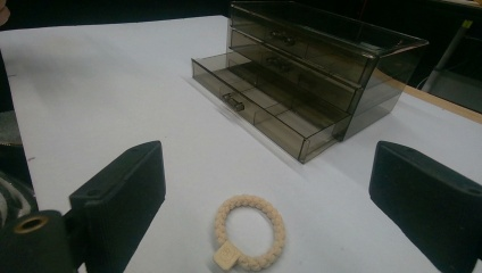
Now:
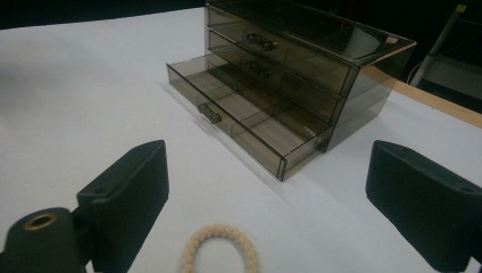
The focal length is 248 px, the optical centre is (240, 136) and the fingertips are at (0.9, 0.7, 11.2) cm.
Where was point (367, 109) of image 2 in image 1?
[378, 106]
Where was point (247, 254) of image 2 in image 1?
[274, 220]
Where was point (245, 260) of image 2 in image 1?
[273, 226]
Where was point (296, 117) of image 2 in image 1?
[313, 110]
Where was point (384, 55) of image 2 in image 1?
[400, 49]
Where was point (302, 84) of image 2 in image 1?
[322, 76]
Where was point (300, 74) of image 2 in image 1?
[320, 67]
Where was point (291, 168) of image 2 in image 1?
[311, 153]
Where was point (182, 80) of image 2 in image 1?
[207, 73]
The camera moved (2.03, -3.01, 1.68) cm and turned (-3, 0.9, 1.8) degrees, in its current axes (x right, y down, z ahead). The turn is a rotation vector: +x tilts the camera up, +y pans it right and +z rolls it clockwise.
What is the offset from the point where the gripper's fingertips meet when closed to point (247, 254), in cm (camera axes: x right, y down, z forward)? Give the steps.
Match in image 1: (274, 220)
Lens distortion: small
With the camera's turn undone = (274, 220) rotated by (3, -0.9, -1.8) degrees = (272, 205)
Disparity in y = 205 - 254 = -49 px
Pixels from centre = 205 - 136 = 69 px
Depth = (focal length * move down - pixels from centre * move ahead) / disparity = (248 * (-3.01) - 69 * 1.68) / (-49) = (-746.48 - 115.92) / (-49) = -862.4 / (-49) = 17.6 cm
Right of the camera = (x - centre x) * depth / focal length = (247 - 240) * 17.6 / 248 = 0.5 cm
Down from the camera = (y - centre y) * depth / focal length = (254 - 136) * 17.6 / 248 = 8.4 cm
Offset = (right, down, depth) - fingertips = (0.5, 8.4, 17.6) - (0.9, 0.7, 11.2) = (-0.4, 7.7, 6.4) cm
Would the fingertips close on that exact spot? no
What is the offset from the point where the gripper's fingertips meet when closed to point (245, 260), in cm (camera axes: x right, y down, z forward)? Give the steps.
Match in image 1: (273, 226)
Lens distortion: small
With the camera's turn undone = (273, 226) rotated by (3, -0.9, -1.8) degrees = (271, 210)
Disparity in y = 210 - 260 = -50 px
Pixels from centre = 210 - 136 = 74 px
Depth = (focal length * move down - pixels from centre * move ahead) / disparity = (248 * (-3.01) - 74 * 1.68) / (-50) = (-746.48 - 124.32) / (-50) = -870.8 / (-50) = 17.4 cm
Right of the camera = (x - centre x) * depth / focal length = (245 - 240) * 17.4 / 248 = 0.4 cm
Down from the camera = (y - centre y) * depth / focal length = (260 - 136) * 17.4 / 248 = 8.7 cm
Offset = (right, down, depth) - fingertips = (0.4, 8.7, 17.4) - (0.9, 0.7, 11.2) = (-0.5, 8.0, 6.2) cm
Would the fingertips close on that exact spot? no
